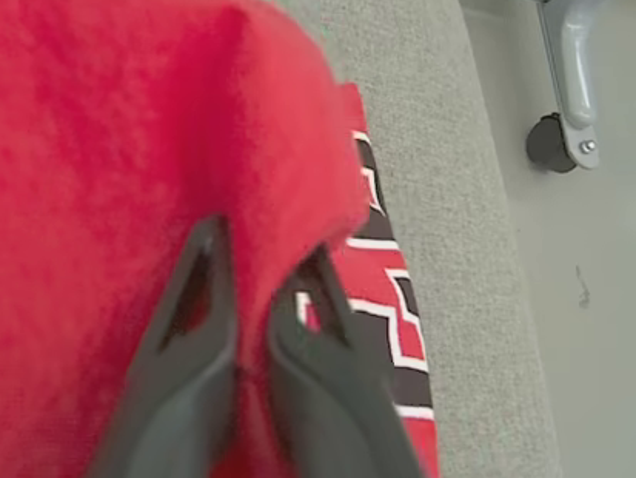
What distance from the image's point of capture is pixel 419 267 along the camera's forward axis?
250 millimetres

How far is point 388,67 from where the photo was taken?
0.275 meters

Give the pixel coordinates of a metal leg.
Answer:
(575, 54)

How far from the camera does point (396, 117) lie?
26.7 cm

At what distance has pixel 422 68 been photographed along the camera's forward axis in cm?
28.6
